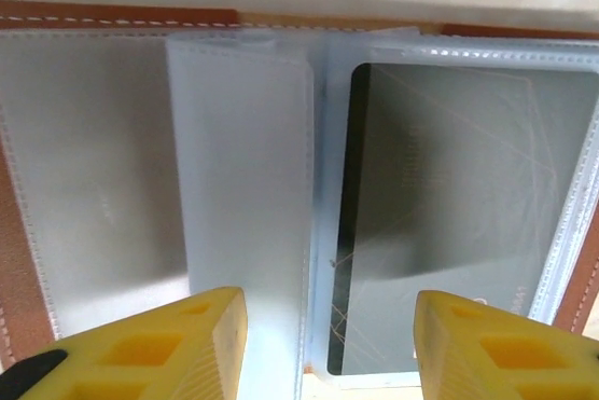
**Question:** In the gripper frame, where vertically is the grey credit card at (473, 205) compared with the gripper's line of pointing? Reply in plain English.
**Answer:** In the gripper frame, the grey credit card at (473, 205)'s up/down displacement from the approach line is 0.7 inches up.

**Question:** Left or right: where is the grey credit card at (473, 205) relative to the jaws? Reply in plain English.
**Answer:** Relative to my fingers, the grey credit card at (473, 205) is on my right.

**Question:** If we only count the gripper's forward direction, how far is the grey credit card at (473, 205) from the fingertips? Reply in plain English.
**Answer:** Ignoring sideways offset, the grey credit card at (473, 205) is ahead of the fingertips along the tool axis by 0.5 inches.

